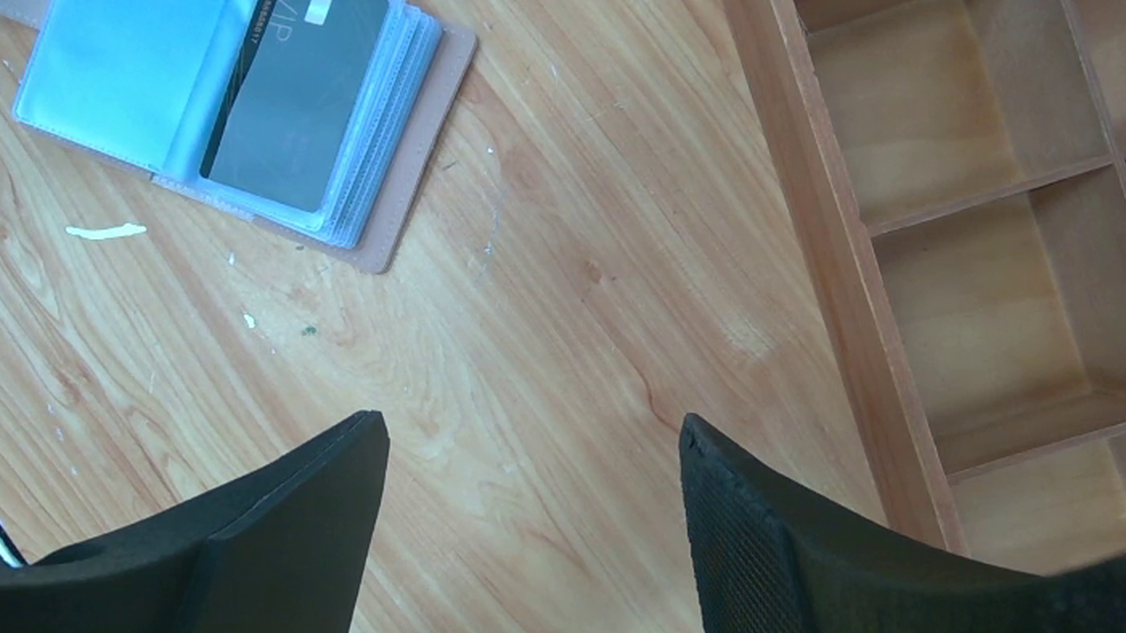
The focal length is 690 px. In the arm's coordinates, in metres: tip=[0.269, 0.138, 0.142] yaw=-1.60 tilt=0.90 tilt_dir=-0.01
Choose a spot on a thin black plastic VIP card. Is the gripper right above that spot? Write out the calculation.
Thin black plastic VIP card: pixel (310, 42)
Where the gripper would land: (543, 396)
Error right in the picture ≈ -0.088 m
Error up in the picture ≈ 0.134 m
Picture right, in the arm's axes = (cos(yaw), sin(yaw)) = (cos(-1.60), sin(-1.60)) = (-0.029, -1.000)
Picture up, in the arm's axes = (-sin(yaw), cos(yaw)) = (1.000, -0.029)
Move = error right * picture right + error up * picture up = -0.088 * (-0.029, -1.000) + 0.134 * (1.000, -0.029) = (0.137, 0.084) m
New position = tip + move = (0.269, 0.138) + (0.137, 0.084) = (0.406, 0.222) m
Distance to move = sqrt(0.137^2 + 0.084^2) = 0.161 m
Lined up (within 0.02 m)? 0.161 >= 0.02, so no
